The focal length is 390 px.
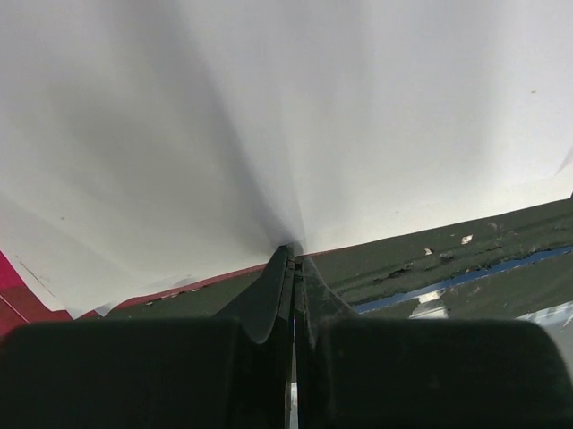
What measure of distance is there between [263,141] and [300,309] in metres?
0.055

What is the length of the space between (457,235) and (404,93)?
0.236 ft

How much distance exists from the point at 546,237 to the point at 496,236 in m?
0.026

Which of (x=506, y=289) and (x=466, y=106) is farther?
(x=506, y=289)

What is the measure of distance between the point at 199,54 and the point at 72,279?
93 mm

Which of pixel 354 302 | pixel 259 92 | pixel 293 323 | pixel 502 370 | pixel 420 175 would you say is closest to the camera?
pixel 502 370

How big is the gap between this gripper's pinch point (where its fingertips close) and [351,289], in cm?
3.6

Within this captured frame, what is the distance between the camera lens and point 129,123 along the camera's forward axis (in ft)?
0.362

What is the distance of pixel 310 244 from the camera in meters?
0.148

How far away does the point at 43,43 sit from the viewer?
0.096m

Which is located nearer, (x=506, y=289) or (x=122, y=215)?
(x=122, y=215)

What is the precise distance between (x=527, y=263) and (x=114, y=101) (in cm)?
18.1

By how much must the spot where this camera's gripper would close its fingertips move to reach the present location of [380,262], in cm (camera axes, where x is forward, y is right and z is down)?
(1.3, 3.7, 0.2)

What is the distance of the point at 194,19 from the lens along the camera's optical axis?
9.7 cm

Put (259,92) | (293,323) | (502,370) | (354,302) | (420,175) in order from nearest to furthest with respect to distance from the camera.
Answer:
(502,370) < (293,323) < (259,92) < (420,175) < (354,302)

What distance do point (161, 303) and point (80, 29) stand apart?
103mm

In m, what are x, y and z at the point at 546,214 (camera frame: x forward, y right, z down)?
(0.158, 0.110, 0.000)

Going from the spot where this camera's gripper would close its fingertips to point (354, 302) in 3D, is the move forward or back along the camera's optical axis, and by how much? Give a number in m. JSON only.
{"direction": "forward", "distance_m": 0.026}

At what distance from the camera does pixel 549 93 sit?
122mm

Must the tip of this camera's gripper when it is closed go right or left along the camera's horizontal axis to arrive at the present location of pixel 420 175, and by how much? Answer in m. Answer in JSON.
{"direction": "right", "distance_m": 0.044}

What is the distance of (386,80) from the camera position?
0.371ft

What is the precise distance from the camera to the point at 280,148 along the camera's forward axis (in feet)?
0.399

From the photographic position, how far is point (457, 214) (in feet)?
0.492

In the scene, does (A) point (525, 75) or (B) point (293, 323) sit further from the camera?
(A) point (525, 75)

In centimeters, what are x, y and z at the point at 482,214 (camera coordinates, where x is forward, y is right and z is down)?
(15.2, 7.9, 0.0)

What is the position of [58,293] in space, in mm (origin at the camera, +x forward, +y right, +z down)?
(144, -83, 29)

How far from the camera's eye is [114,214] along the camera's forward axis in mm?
127
